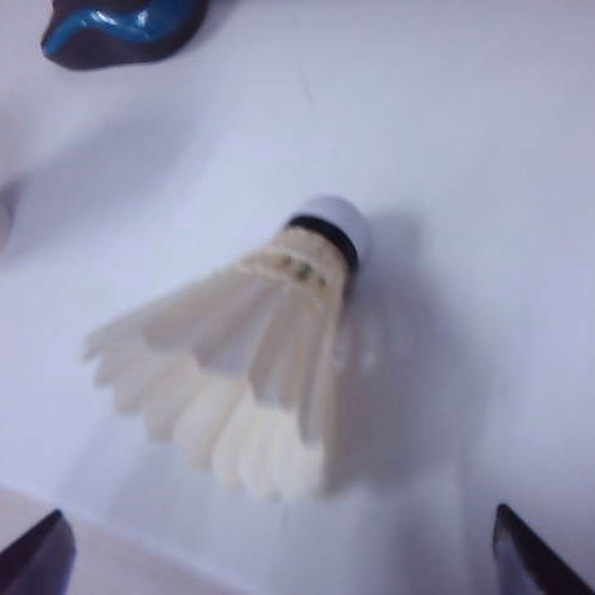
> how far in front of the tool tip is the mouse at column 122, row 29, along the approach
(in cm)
~24.5 centimetres
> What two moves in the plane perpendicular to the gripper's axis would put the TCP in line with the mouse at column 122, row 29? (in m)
left: 0.104 metres, up: 0.048 metres
